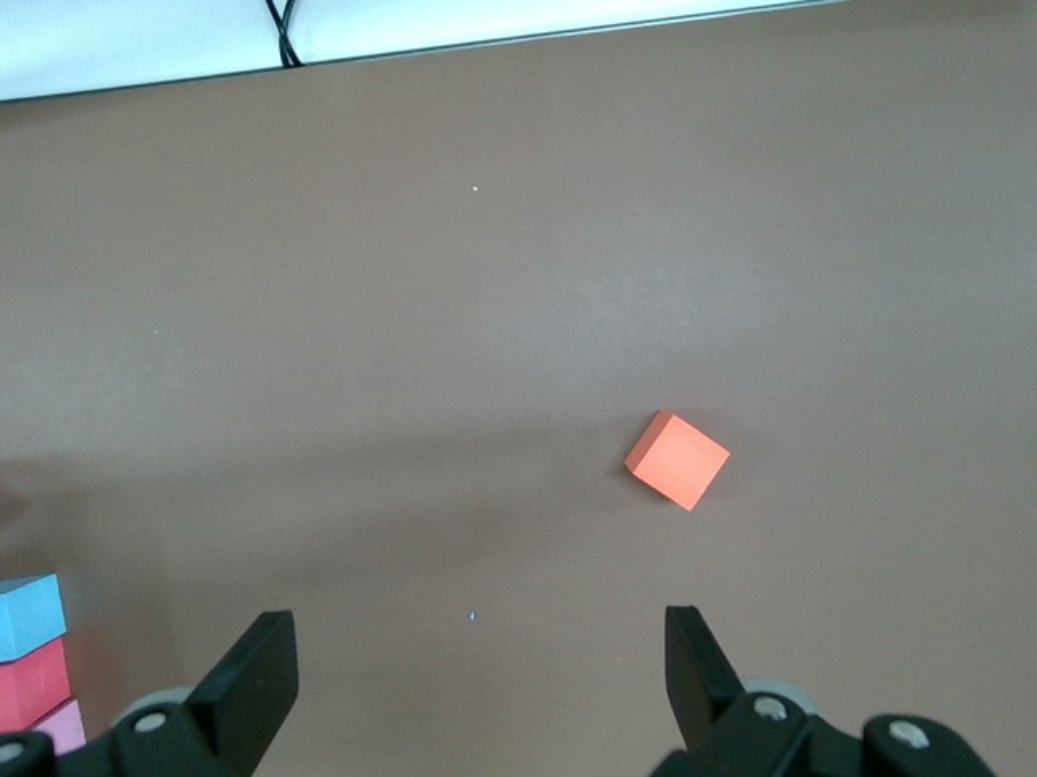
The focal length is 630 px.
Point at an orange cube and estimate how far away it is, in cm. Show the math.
Pixel: (674, 457)
Opposite edges: (642, 436), (709, 482)
Apparent span = sqrt((709 - 642)^2 + (482 - 436)^2) = 81 px
Physical span ≈ 6.9 cm
Depth = focal length * physical span / apparent span = 630 * 6.9 / 81 = 53.7 cm
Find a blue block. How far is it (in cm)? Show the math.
Pixel: (29, 599)
Opposite edges: (33, 578), (33, 649)
Apparent span = 649 - 578 = 71 px
Physical span ≈ 6.5 cm
Depth = focal length * physical span / apparent span = 630 * 6.5 / 71 = 57.7 cm
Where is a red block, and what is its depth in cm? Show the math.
Pixel: (34, 680)
Opposite edges: (26, 655), (37, 720)
Apparent span = sqrt((37 - 26)^2 + (720 - 655)^2) = 66 px
Physical span ≈ 6.4 cm
Depth = focal length * physical span / apparent span = 630 * 6.4 / 66 = 61.1 cm
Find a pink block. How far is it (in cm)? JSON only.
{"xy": [67, 716], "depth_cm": 60.9}
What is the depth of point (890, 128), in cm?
56.8
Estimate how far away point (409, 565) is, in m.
0.60
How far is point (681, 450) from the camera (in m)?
0.53
